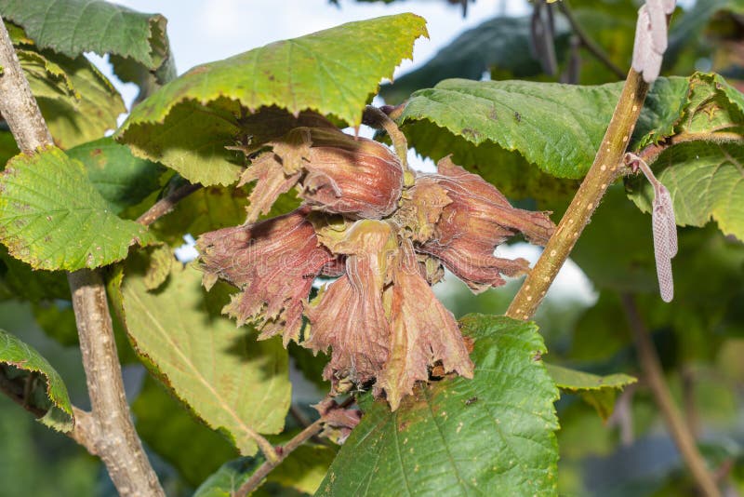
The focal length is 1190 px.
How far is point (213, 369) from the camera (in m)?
0.36
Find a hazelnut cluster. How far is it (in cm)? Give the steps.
Position in the image: (365, 254)
Edges: (200, 237), (524, 271)
Apparent size = sqrt((524 - 200)**2 + (271 - 237)**2) = 326 px
Physical size ~ 7.7 cm
Depth = focal length * physical size / apparent size = 1190 * 7.7 / 326 = 28.1 cm
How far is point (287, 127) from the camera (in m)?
0.27
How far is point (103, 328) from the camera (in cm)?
32.1
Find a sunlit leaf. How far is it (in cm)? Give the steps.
Position in the image: (206, 355)
Edges: (126, 266), (279, 430)
Apparent size = sqrt((279 - 126)**2 + (430 - 266)**2) = 224 px
Physical size ~ 6.7 cm
Depth = focal length * physical size / apparent size = 1190 * 6.7 / 224 = 35.6 cm
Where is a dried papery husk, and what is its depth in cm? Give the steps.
Position in the image: (418, 332)
Edges: (397, 407), (406, 239)
Apparent size = sqrt((406 - 397)**2 + (407 - 239)**2) = 168 px
Physical size ~ 4.0 cm
Depth = focal length * physical size / apparent size = 1190 * 4.0 / 168 = 28.3 cm
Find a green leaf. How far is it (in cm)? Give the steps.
Position in the image: (265, 84)
Edges: (134, 148), (424, 28)
Apparent size = sqrt((424 - 134)**2 + (148 - 28)**2) = 314 px
Physical size ~ 6.9 cm
Depth = focal length * physical size / apparent size = 1190 * 6.9 / 314 = 26.1 cm
